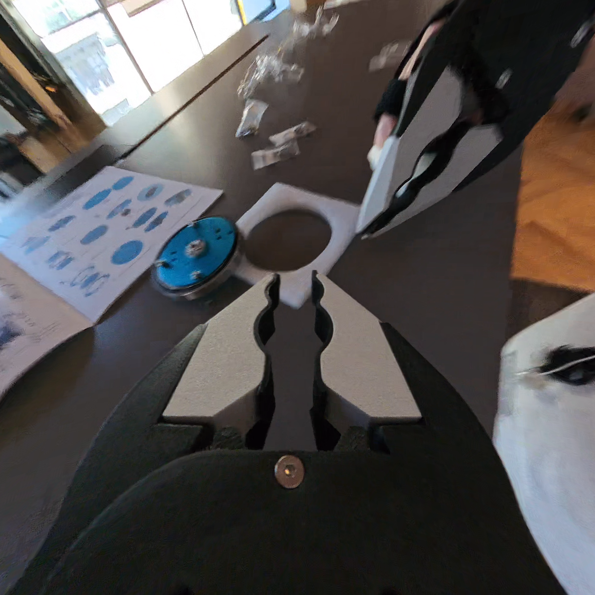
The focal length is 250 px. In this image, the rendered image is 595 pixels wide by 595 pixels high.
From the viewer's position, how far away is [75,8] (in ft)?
8.30

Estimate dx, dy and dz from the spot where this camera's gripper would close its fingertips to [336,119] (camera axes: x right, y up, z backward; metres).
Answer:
(0.057, 0.245, -0.210)

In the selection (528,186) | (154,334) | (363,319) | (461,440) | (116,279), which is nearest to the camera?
(461,440)

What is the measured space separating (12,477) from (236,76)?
0.73m

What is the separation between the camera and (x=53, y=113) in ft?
9.87

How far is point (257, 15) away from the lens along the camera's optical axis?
14.946 ft

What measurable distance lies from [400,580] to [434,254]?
8.46 inches

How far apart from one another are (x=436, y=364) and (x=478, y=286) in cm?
7.3

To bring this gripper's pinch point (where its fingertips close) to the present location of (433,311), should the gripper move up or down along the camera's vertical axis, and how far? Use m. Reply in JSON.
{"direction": "down", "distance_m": 0.025}

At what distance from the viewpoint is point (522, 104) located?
154 millimetres

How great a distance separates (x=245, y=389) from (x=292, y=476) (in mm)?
25

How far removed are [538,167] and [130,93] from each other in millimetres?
4357

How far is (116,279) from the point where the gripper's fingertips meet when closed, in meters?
0.23

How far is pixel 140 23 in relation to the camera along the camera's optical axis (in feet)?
9.92

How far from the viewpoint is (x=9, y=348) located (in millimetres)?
234

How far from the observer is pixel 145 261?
283mm

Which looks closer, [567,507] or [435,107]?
[567,507]

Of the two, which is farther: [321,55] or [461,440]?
[321,55]

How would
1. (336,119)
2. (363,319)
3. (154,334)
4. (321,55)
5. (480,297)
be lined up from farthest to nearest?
(321,55) > (336,119) > (154,334) > (480,297) > (363,319)

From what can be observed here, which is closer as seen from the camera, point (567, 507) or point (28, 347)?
point (567, 507)

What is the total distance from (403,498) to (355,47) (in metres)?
0.70

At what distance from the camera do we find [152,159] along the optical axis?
0.42 metres

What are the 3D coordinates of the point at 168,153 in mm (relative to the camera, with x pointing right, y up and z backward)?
(-220, 245, -425)

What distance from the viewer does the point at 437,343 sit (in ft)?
0.57

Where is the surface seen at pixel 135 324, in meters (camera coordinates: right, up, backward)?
(-0.154, -0.026, -0.237)

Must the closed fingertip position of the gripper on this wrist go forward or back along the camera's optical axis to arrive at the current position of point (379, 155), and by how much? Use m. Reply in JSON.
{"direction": "forward", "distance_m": 0.045}

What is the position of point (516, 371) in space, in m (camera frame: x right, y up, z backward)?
(0.128, -0.043, -0.145)
